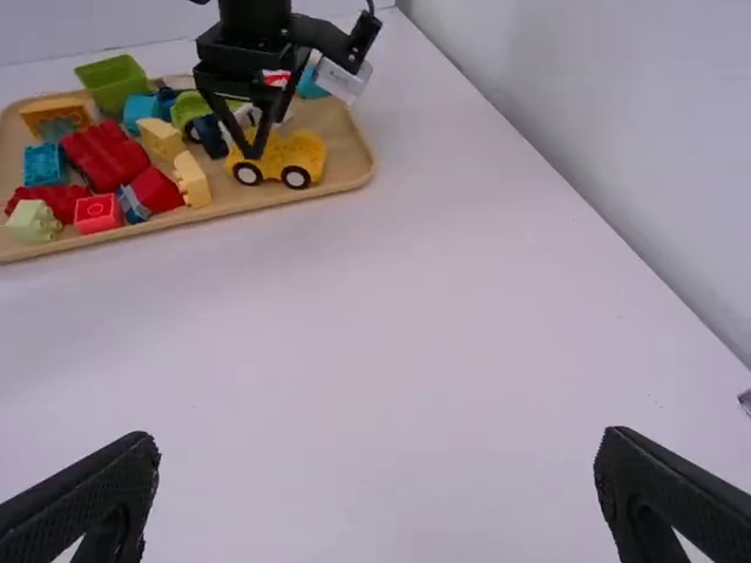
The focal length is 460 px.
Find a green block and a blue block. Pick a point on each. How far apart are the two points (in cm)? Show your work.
Green block: at (113, 83), depth ~ 52.8 cm
Blue block: at (46, 163), depth ~ 44.3 cm
Offset in the image plane ~ 11.7 cm
Depth offset = 52.8 - 44.3 = 8.5 cm
Total distance = sqrt(offset in the image plane**2 + depth offset**2) = sqrt(11.7**2 + 8.5**2) = 14.5 cm
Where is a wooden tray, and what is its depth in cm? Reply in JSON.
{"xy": [271, 197], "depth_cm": 44.0}
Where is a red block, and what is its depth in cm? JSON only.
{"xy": [103, 155], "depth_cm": 44.9}
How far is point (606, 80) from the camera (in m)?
0.43
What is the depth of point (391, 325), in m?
0.36
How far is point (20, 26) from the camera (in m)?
0.59
